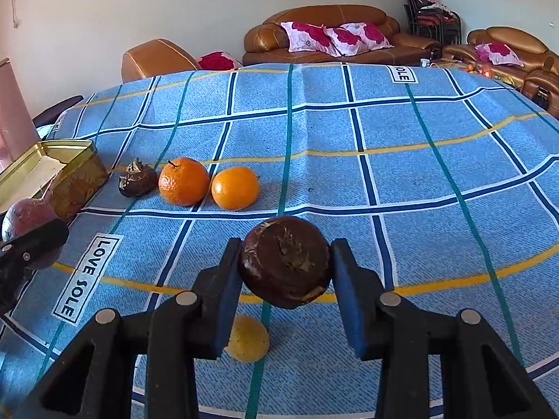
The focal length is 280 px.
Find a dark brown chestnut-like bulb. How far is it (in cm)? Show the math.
Position in the image: (286, 268)
Edges: (244, 282), (326, 241)
Apparent size = sqrt((326 - 244)**2 + (282 - 241)**2) = 92 px
Real size ~ 3.6 cm
Depth = focal length * real size / apparent size = 280 * 3.6 / 92 = 11.0 cm
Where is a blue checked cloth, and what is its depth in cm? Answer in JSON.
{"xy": [456, 190], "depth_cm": 20.8}
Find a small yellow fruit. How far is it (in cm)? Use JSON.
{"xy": [248, 345], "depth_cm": 11.9}
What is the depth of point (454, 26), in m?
2.834
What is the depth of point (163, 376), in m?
0.045
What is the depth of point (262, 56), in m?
2.308
